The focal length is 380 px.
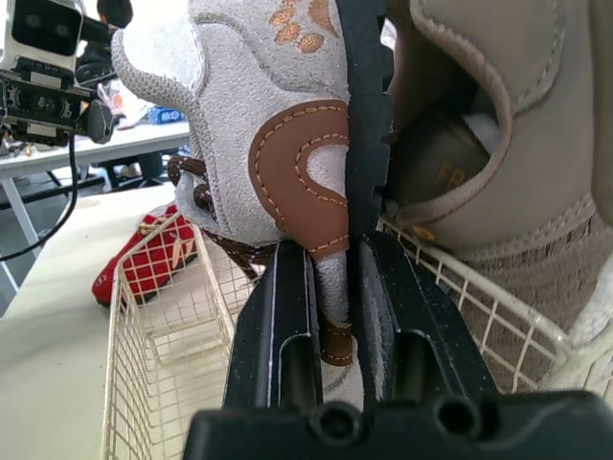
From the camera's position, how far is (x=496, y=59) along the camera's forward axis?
81 millimetres

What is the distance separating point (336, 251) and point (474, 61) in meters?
0.05

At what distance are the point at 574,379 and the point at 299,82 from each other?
0.11m

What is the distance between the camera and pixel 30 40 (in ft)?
0.86

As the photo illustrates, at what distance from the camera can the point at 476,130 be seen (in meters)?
0.10

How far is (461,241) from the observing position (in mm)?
107

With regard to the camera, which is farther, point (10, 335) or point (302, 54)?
point (10, 335)

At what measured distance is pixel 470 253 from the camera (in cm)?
10.9

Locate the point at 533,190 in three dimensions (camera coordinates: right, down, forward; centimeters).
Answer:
(5.4, -1.0, 9.1)

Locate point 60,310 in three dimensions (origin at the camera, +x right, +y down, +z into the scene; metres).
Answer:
(-0.275, 0.088, 0.403)

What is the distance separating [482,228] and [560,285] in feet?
0.09

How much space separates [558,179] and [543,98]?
2.0cm

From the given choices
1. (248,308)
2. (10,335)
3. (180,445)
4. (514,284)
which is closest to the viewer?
(248,308)

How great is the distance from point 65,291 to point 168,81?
44.8 centimetres

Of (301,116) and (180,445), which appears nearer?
(301,116)

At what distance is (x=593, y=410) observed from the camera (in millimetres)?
48

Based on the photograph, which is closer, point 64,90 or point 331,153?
point 331,153

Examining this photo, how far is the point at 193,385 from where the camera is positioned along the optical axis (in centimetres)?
31.0

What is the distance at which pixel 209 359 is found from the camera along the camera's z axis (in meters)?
0.33

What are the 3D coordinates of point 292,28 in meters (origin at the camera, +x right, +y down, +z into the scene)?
(-0.004, -0.045, 0.082)

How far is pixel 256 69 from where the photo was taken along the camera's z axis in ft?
0.27

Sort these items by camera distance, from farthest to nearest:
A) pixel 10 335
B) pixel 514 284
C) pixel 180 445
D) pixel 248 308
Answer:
1. pixel 10 335
2. pixel 180 445
3. pixel 514 284
4. pixel 248 308

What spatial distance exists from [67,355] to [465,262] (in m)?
0.38
